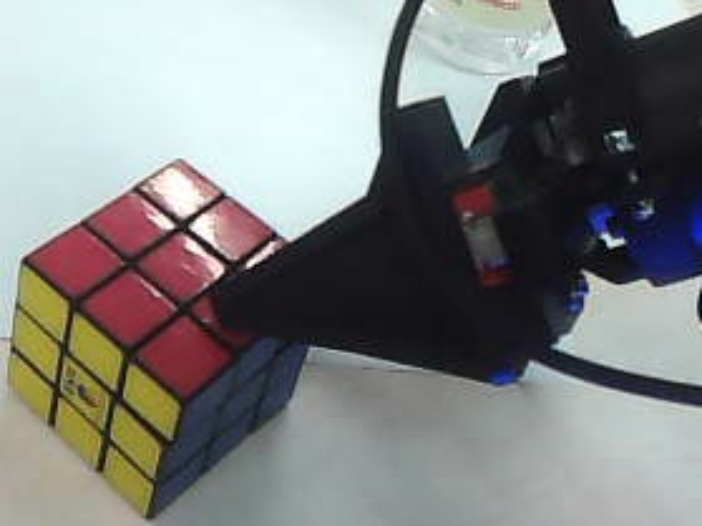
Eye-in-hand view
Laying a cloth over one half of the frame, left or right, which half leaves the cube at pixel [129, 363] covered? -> left
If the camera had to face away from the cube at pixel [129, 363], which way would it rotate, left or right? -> right
